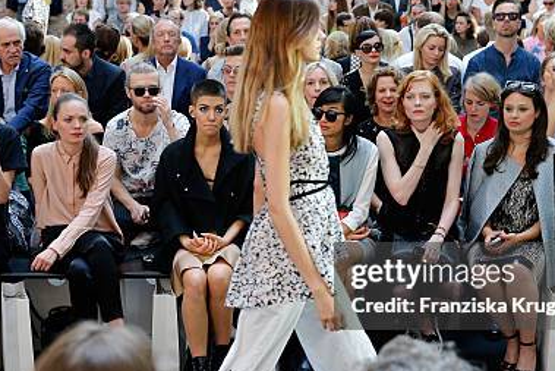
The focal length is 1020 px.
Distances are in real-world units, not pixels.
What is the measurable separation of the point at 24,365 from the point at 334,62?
3169 millimetres

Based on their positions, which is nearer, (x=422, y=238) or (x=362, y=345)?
(x=362, y=345)

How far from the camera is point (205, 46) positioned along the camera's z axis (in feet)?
39.3

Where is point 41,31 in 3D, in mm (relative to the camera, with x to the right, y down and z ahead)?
(-1852, -1208, 7959)

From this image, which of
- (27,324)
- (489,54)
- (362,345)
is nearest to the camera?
(362,345)

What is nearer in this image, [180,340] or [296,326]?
[296,326]

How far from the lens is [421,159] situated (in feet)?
17.9

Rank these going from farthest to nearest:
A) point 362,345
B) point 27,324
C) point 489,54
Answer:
point 489,54 > point 27,324 > point 362,345

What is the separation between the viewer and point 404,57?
7.83 meters

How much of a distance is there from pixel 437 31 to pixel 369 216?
1757 millimetres

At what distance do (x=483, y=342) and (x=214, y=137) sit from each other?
1.93 meters

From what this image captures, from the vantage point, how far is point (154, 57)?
24.3 feet

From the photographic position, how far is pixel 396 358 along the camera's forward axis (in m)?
2.04

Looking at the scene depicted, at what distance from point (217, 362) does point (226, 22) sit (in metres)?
4.24

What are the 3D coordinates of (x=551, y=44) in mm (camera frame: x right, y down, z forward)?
(1971, -1012, 7382)

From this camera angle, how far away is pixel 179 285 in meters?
5.13

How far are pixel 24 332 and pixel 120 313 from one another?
0.50 metres

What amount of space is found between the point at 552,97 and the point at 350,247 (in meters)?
1.67

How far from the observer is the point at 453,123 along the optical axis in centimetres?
552

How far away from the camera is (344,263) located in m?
4.92

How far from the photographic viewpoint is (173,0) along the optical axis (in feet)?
45.5

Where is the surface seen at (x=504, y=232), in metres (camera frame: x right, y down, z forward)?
(1.18, 0.24, 5.34)

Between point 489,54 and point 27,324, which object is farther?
point 489,54
